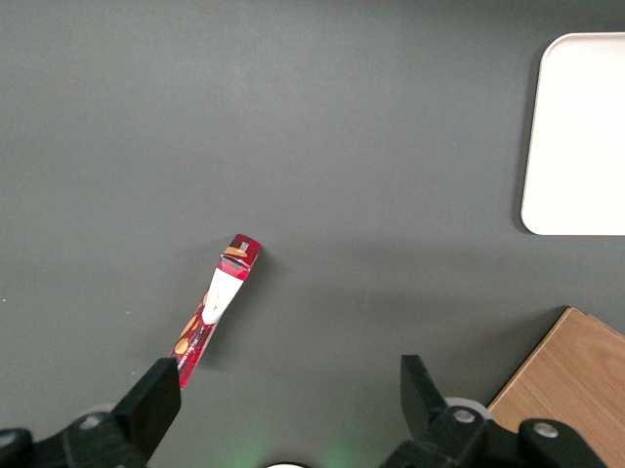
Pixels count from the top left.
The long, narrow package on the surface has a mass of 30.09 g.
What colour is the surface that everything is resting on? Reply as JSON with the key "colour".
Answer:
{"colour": "grey"}
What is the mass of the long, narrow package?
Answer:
30.09 g
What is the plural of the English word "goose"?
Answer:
The plural of "goose" is "geese".
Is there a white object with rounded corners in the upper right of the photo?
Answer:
Yes, a white object with rounded corners is in the upper right.
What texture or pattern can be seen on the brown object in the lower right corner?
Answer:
It has a wood grain pattern.
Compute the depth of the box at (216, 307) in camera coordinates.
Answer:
about 49 centimeters
